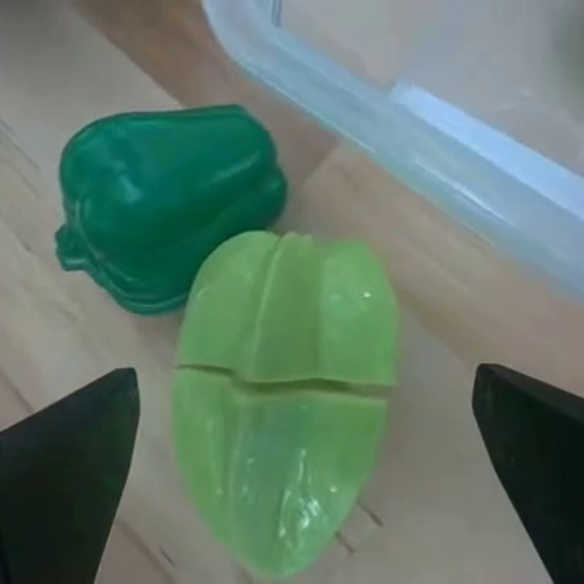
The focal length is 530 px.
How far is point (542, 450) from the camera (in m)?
0.084
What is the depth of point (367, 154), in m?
0.146
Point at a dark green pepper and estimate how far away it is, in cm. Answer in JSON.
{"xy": [171, 177], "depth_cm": 12.0}
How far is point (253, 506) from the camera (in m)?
0.105
